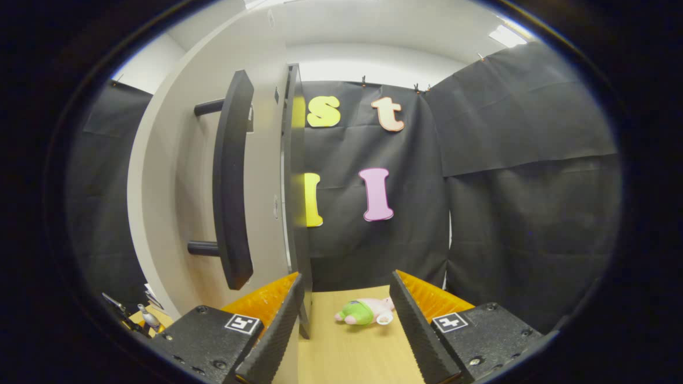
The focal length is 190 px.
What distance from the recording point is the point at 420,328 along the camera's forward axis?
0.06m

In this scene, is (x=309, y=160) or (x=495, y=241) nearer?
(x=495, y=241)

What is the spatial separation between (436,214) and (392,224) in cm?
27.1

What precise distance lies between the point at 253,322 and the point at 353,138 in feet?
3.46

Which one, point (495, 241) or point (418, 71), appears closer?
point (495, 241)

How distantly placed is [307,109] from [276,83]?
73.5 cm

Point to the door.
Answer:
[203, 181]

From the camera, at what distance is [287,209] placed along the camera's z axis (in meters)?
0.40

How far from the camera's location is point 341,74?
3.573 ft

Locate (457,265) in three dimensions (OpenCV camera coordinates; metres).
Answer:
(0.670, 0.466, 0.849)

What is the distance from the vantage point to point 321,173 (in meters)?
0.98

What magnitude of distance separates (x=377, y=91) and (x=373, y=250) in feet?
3.78

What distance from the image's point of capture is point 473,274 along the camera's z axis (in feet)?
2.37

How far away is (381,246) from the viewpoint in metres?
0.96

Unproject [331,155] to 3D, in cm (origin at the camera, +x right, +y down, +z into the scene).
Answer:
(-5.2, -22.6, 100.4)

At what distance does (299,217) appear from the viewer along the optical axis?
0.52m

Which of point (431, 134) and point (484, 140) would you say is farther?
point (431, 134)

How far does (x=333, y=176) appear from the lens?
0.98 metres
